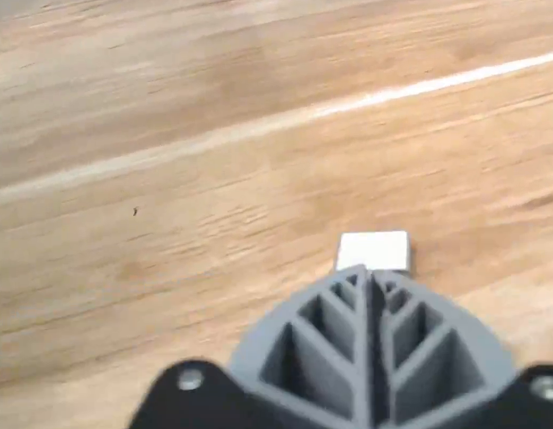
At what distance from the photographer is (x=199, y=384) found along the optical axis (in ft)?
0.265

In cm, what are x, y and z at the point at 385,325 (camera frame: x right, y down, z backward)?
(2.0, 2.1, -9.8)

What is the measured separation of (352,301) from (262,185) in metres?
0.063

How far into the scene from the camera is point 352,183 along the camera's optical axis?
154mm

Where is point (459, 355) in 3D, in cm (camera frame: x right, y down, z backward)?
(3.0, 2.5, -8.6)

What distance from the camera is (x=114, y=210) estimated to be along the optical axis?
0.163 meters

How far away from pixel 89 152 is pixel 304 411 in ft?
0.466

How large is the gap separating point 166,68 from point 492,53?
14.3 cm

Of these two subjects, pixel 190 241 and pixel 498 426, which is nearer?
pixel 498 426

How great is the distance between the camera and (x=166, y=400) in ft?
0.254

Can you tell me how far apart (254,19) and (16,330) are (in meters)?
0.187

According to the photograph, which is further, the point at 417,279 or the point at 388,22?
the point at 388,22

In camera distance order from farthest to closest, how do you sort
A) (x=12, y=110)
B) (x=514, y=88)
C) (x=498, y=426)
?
(x=12, y=110) → (x=514, y=88) → (x=498, y=426)

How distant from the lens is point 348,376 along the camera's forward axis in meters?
0.082

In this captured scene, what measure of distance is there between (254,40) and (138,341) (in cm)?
16.0

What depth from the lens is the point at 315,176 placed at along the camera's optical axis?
0.159 m

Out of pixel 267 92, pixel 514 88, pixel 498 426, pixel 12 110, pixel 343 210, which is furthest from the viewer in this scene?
pixel 12 110

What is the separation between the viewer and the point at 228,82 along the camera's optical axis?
0.696 feet

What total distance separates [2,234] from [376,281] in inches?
4.57

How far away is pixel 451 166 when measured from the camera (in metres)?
0.151

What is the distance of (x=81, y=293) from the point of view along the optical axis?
0.140 m

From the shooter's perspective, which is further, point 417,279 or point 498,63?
point 498,63

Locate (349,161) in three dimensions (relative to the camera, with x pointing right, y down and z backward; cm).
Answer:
(2.2, -1.6, -16.2)
